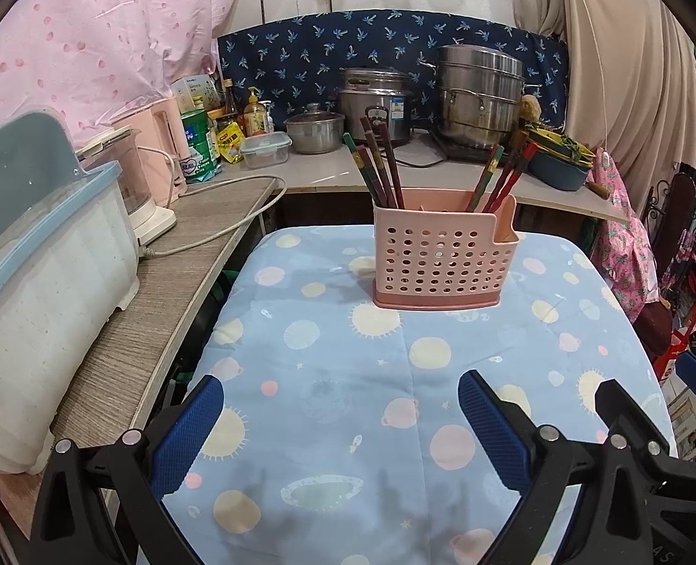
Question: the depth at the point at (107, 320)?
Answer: 0.275 m

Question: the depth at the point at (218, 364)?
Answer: 0.322 m

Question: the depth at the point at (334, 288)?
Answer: 0.416 m

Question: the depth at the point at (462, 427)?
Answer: 0.250 m

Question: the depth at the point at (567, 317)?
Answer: 0.342 m

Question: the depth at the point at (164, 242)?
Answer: 0.427 m

